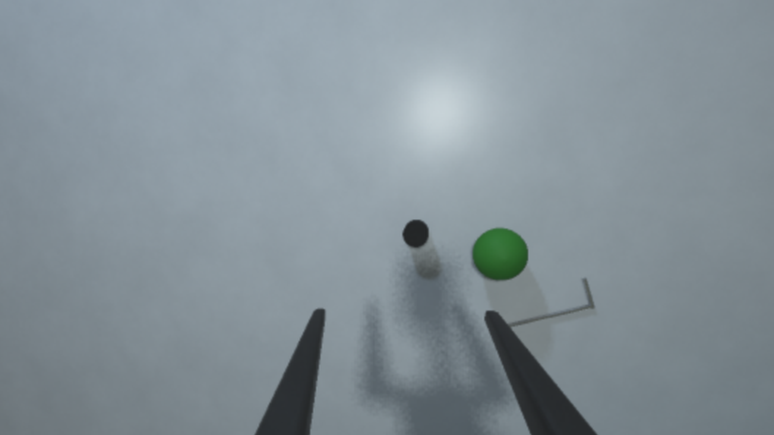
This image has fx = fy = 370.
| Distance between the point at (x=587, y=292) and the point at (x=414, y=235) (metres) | 0.165 |
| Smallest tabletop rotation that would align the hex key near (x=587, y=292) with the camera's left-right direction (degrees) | 19 |
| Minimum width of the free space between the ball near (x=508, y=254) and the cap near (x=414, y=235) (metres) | 0.041 |
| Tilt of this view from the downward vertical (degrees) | 10 |
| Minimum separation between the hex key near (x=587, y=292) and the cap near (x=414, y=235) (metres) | 0.113 |
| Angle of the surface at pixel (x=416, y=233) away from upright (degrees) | 89 |
